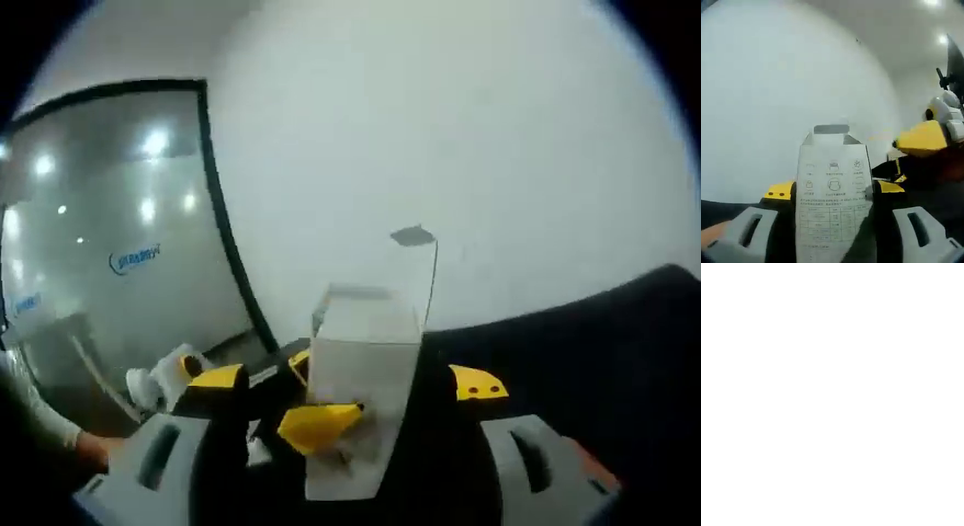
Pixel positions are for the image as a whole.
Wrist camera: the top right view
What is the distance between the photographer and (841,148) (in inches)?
4.19

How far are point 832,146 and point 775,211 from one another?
0.245 feet

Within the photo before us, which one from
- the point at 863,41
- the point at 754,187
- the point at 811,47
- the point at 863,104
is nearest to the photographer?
the point at 754,187

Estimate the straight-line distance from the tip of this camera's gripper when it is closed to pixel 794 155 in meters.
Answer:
0.361

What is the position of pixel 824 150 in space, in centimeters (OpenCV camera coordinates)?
(-0.7, 1.8, 10.5)

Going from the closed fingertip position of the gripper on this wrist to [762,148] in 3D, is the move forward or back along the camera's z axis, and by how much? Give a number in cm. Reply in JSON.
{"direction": "forward", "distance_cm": 23.5}

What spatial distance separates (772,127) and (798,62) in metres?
0.362

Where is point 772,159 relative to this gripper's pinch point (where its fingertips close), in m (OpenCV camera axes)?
(-0.219, 0.053, 0.254)

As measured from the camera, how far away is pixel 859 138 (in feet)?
2.625

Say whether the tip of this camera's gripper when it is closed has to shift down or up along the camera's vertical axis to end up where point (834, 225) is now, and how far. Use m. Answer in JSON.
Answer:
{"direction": "down", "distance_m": 0.023}

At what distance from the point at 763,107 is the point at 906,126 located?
230.7 centimetres

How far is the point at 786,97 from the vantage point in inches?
17.71

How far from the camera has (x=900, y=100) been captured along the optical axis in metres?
2.017

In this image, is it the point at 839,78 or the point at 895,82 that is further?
the point at 895,82

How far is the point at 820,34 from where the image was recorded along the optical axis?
67.9 cm

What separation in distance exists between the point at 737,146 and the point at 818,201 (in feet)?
1.221

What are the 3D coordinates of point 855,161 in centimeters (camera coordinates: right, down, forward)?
(2.1, 2.7, 9.9)

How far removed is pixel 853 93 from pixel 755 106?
0.673 meters

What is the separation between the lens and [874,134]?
97.5 centimetres

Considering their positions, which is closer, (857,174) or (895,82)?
(857,174)

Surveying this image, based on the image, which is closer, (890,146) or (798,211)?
(798,211)

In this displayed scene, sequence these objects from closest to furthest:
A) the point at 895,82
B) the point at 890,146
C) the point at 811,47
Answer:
1. the point at 811,47
2. the point at 890,146
3. the point at 895,82

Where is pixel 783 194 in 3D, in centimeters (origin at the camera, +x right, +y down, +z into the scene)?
(-3.9, 5.0, 7.6)

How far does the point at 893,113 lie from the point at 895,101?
1.362ft

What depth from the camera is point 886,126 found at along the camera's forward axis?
1.226 meters

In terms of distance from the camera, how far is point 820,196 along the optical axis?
3.22 inches

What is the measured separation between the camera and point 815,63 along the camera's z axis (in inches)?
23.68
